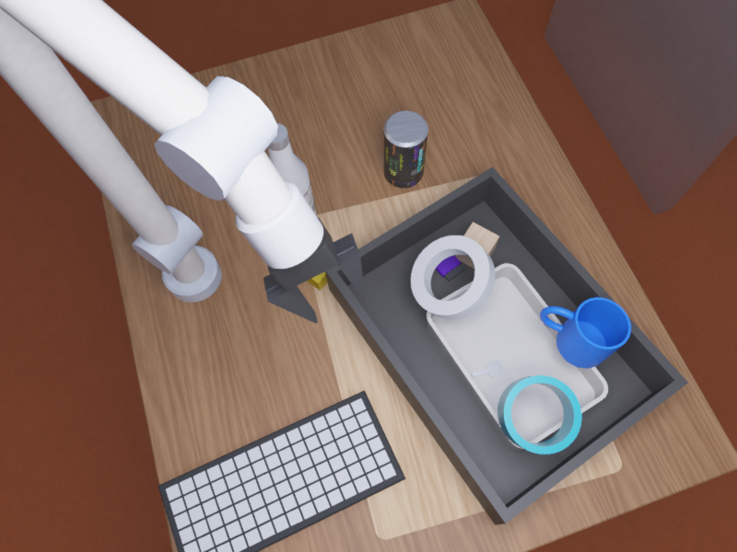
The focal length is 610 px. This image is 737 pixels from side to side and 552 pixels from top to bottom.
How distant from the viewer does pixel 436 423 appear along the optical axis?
0.768 metres

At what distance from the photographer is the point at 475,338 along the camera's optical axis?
884 millimetres

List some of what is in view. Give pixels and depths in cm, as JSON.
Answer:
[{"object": "keyboard", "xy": [282, 481], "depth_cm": 80.3}, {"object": "mug", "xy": [595, 326], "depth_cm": 84.3}, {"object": "tray", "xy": [519, 356], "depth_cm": 87.2}]

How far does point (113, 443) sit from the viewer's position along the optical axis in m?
1.748

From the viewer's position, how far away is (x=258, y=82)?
109.2 centimetres

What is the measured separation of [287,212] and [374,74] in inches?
26.70

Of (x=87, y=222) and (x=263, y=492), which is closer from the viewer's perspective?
(x=263, y=492)

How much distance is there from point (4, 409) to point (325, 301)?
4.536 ft

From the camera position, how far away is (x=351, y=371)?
87.4 centimetres

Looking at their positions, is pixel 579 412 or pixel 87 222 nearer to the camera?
pixel 579 412

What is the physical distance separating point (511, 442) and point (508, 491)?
70 millimetres

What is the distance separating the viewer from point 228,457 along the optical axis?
0.816 meters

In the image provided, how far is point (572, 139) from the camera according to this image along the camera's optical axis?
2132 millimetres

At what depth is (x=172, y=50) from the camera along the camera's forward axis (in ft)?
7.665

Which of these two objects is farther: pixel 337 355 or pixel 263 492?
pixel 337 355

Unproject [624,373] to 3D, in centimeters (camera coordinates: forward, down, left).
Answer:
(86.1, 13.9, -36.1)

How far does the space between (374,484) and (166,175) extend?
602mm

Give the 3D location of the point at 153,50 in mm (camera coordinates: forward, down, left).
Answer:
(430, -159, 152)
